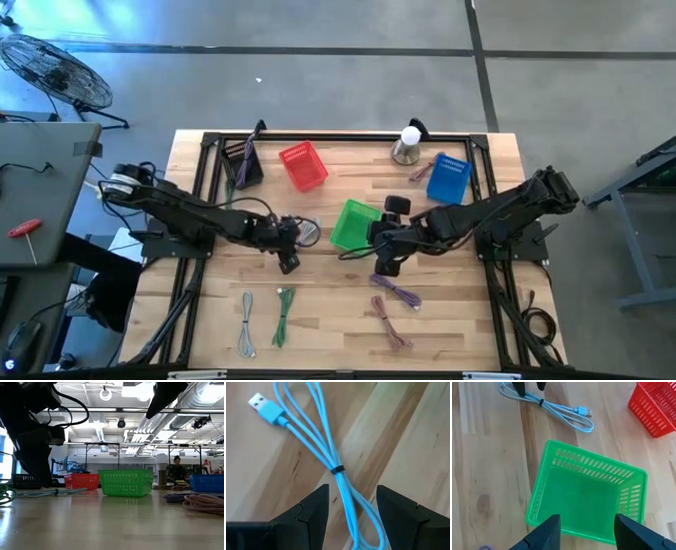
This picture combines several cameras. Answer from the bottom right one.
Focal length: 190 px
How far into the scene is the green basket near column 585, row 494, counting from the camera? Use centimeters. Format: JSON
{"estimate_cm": 30.1}
